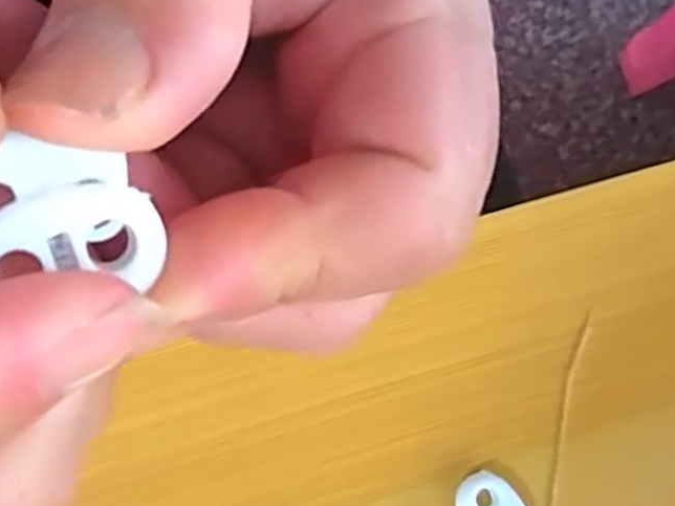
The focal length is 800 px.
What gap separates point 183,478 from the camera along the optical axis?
19.1 centimetres

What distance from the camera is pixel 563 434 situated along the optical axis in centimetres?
20.6

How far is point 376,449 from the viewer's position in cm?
19.7

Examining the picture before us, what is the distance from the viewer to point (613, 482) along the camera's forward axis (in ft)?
0.67

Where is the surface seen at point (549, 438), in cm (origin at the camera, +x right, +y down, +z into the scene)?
(5.2, 4.7, 20.5)

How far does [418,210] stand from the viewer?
0.09 meters

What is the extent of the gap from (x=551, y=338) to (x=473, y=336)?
0.02 metres

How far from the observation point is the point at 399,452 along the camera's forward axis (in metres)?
0.20

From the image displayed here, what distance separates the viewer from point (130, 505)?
7.39 inches

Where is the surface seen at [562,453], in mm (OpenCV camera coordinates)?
(55, 50, 204)

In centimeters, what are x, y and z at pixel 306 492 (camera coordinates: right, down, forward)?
(-0.8, 5.9, 19.3)

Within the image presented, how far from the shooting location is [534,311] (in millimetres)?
217

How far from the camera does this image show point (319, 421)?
19.8 centimetres

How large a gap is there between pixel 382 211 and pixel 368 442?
0.12 meters
